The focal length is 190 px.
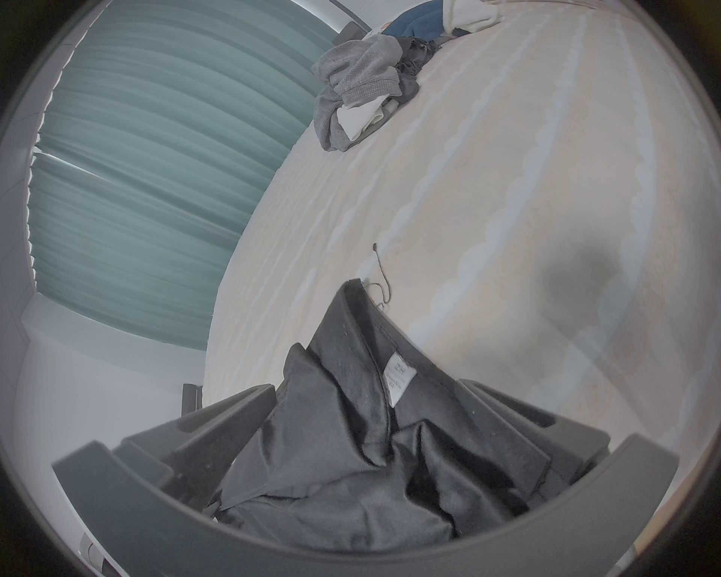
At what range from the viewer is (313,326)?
20.2cm

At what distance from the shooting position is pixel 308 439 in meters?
0.14

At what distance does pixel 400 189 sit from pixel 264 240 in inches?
17.99

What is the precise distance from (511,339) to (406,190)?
14.6 centimetres

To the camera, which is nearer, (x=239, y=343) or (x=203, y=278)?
(x=239, y=343)

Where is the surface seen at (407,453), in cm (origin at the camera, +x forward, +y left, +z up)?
(8.6, -2.6, -9.0)

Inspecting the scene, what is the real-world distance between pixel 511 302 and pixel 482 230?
49mm

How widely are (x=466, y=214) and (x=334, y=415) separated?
0.17 metres

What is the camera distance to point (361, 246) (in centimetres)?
18.5

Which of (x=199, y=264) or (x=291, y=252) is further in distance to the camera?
(x=199, y=264)

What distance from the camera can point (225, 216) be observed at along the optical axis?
4.164 feet

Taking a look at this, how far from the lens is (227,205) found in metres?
1.23

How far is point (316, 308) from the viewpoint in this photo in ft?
0.68

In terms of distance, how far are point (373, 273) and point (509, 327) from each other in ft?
0.35

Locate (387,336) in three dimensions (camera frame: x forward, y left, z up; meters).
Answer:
(0.133, -0.019, -0.032)

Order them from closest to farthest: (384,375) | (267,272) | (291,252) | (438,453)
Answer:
(438,453)
(384,375)
(291,252)
(267,272)

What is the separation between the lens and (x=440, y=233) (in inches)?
5.07

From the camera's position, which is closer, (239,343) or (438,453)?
(438,453)

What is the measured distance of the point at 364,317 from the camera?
0.481 feet

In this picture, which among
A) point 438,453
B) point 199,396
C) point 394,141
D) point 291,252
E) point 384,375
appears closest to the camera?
point 438,453

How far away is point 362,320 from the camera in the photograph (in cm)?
14.6

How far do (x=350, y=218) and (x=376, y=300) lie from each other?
0.369 feet

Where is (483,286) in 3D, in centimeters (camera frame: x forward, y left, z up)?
(9.9, -7.0, 0.2)
